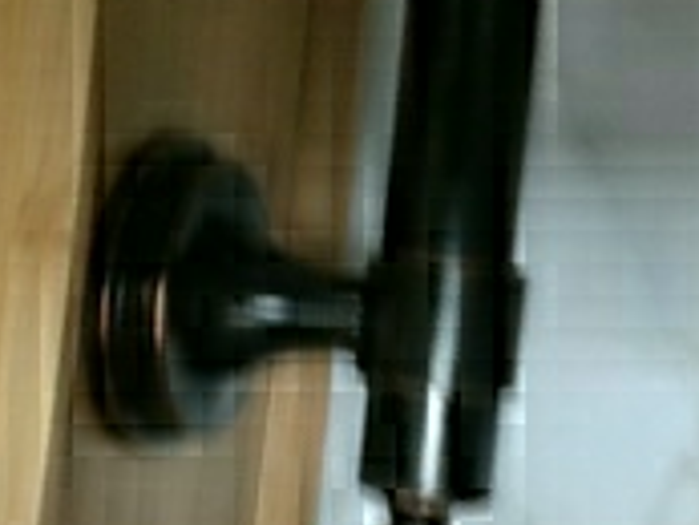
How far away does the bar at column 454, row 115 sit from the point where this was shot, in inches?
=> 7.4 in
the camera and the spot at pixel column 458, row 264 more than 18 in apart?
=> no
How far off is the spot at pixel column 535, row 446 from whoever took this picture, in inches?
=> 10.7 in
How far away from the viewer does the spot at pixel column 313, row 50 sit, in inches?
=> 10.1 in
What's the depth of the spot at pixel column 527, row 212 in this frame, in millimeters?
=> 275 mm
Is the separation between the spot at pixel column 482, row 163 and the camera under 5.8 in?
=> no
